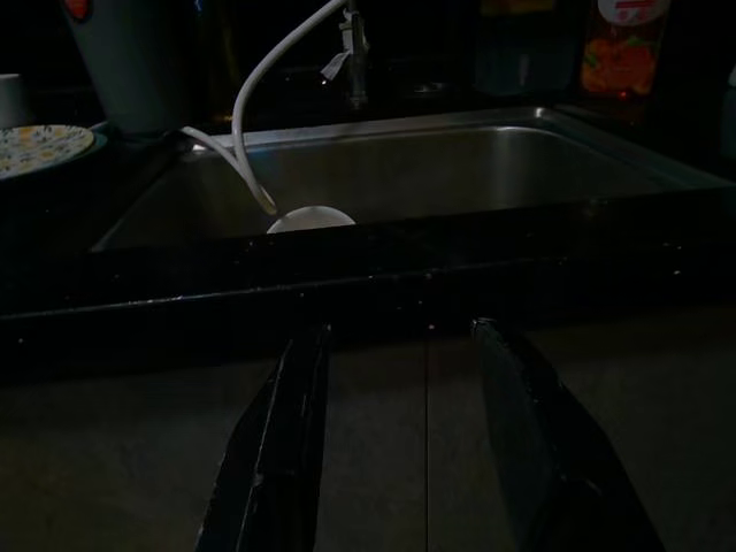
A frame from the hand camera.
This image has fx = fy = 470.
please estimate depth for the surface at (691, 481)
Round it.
about 15 in
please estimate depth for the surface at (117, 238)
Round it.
about 16 in
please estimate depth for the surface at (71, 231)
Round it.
about 14 in
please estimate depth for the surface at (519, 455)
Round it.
about 3 in
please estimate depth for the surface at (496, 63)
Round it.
about 26 in
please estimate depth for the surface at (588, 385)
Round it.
about 12 in
